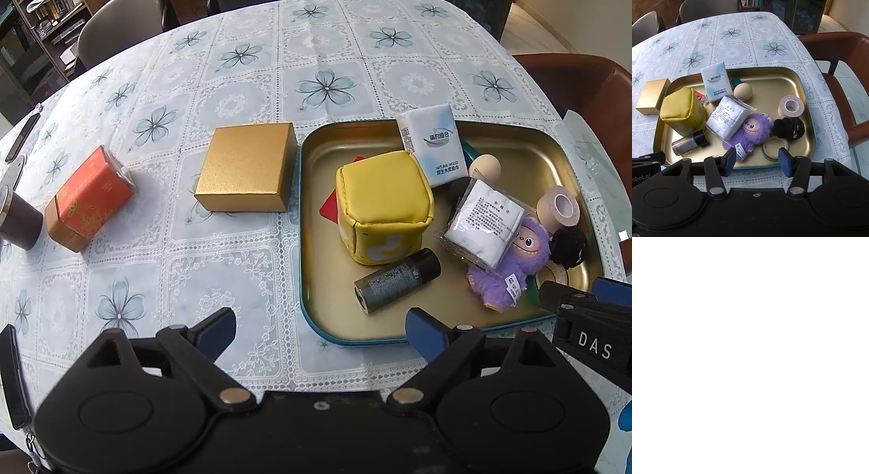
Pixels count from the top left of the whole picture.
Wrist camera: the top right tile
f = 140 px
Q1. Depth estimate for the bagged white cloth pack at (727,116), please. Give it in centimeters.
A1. approx. 21.3 cm

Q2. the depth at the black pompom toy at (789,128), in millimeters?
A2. approx. 223 mm

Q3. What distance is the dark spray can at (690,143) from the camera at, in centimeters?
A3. approx. 22.4 cm

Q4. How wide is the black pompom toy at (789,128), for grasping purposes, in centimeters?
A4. approx. 4.1 cm

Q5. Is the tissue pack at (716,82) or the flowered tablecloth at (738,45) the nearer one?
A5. the tissue pack

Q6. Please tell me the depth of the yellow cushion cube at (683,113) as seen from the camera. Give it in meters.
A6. approx. 0.198 m

